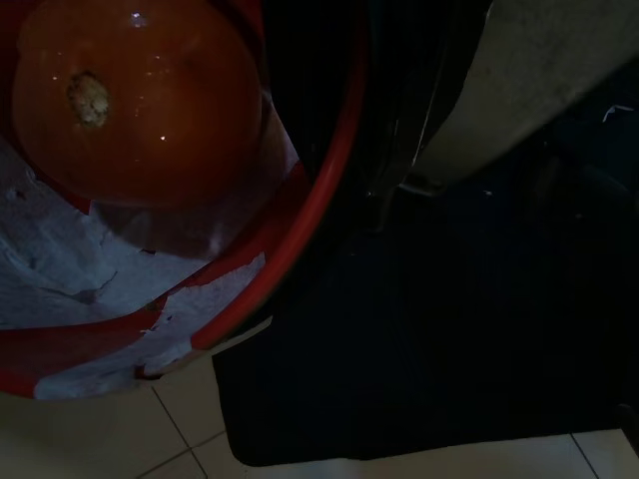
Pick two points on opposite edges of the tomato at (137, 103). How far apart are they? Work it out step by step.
True size ≈ 6.2 cm
Opposite edges: (12, 103), (260, 103)
Size in the image = 260 − 12 = 248 px
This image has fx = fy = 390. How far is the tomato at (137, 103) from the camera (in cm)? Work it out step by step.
Depth = focal length × true size ÷ size in the image = 390 × 6.2 ÷ 248 = 9.8 cm
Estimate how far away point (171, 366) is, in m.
0.073
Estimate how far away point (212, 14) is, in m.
0.096
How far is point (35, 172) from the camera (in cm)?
12.8
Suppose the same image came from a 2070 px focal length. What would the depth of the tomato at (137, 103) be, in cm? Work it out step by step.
Depth = focal length × true size ÷ size in the image = 2070 × 6.2 ÷ 248 = 51.8 cm
